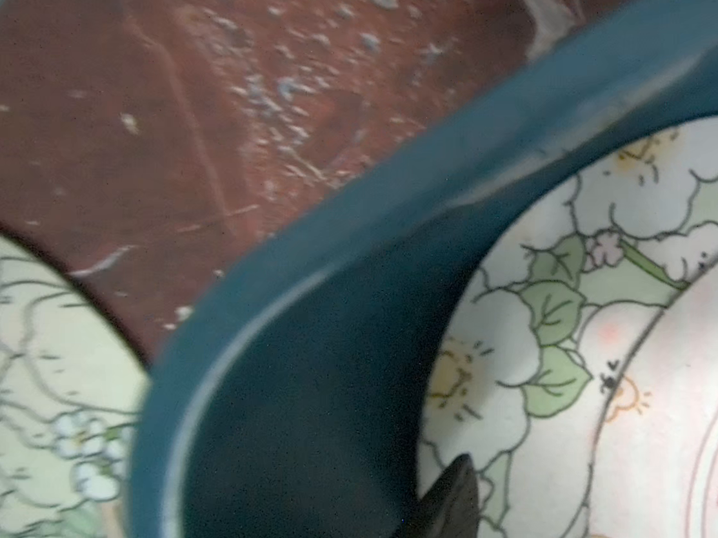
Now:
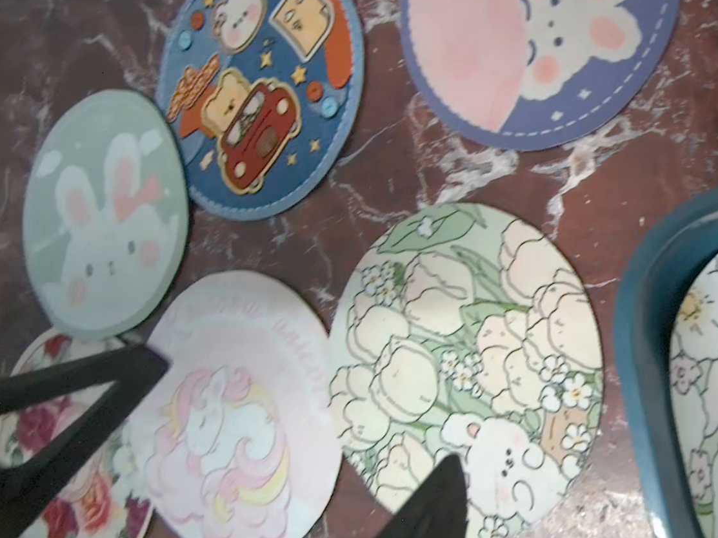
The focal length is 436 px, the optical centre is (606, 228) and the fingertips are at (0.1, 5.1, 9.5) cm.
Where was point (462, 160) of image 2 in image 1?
out of view
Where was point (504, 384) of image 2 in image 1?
[3, 484]
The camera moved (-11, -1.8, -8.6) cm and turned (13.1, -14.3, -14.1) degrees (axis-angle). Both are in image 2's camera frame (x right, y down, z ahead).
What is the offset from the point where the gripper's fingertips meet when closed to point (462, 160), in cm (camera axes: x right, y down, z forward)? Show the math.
In image 1: out of view, so can't triangulate
Estimated depth ≈ 26.5 cm
Right of the camera ≈ -8.8 cm
Down from the camera ≈ -3.9 cm
Offset = (right, down, depth) − fingertips = (-8.8, -3.9, 26.5) − (0.1, 5.1, 9.5) = (-8.9, -9.0, 17.0) cm
Would the fingertips close on that exact spot? no
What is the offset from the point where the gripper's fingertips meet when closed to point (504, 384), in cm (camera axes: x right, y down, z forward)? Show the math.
In image 1: (3, 484)
Lens distortion: small
With the camera's turn undone = (3, 484) rotated by (-13.1, 14.3, 14.1) degrees = (157, 414)
Shift in x = 157 − 504 = -347 px
Pixels from centre = 157 − 606 = -449 px
Depth = (focal length × move right − pixels from centre × move ahead) ÷ shift = (436 × (-11) − (-449) × (-8.6)) ÷ (-347) = (-4796 − 3861.4) ÷ (-347) = -8657.4 ÷ (-347) = 24.9 cm
Right of the camera ≈ -5.8 cm
Down from the camera ≈ 8.3 cm
Offset = (right, down, depth) − fingertips = (-5.8, 8.3, 24.9) − (0.1, 5.1, 9.5) = (-5.9, 3.2, 15.4) cm
Would the fingertips close on that exact spot? no
